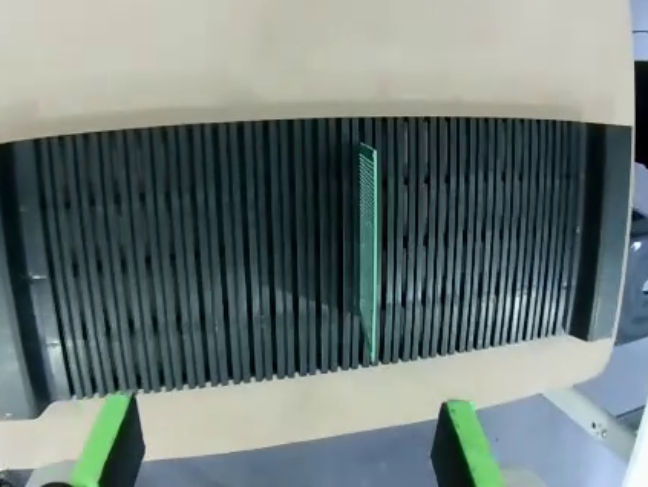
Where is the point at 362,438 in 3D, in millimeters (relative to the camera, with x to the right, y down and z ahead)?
(119, 571, 1536)

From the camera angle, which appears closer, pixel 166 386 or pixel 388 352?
pixel 166 386

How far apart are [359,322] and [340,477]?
4.397ft

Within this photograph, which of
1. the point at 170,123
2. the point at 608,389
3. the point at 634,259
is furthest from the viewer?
the point at 608,389

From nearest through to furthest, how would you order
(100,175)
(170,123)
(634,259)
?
(100,175), (170,123), (634,259)

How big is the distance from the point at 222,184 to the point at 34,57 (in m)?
0.15

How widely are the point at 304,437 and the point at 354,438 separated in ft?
3.90

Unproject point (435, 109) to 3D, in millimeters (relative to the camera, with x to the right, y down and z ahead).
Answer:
(82, -97, 385)

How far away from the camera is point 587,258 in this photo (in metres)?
0.42

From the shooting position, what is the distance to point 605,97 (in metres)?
0.42

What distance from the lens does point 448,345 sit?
1.346ft

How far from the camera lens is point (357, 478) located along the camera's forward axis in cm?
157.1

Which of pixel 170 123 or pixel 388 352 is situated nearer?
pixel 170 123

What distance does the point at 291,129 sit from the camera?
34.0 cm

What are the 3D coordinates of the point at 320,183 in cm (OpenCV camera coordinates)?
(-0.2, -3.9, 35.3)

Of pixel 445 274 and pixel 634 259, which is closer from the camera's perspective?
pixel 445 274

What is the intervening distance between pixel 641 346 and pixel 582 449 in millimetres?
451

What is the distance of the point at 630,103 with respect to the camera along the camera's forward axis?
433mm

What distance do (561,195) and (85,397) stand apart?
1.270ft

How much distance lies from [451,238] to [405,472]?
1.44 meters

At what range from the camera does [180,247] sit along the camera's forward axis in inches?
13.24

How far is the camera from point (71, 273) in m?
0.32

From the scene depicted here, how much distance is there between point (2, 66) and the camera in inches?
11.79
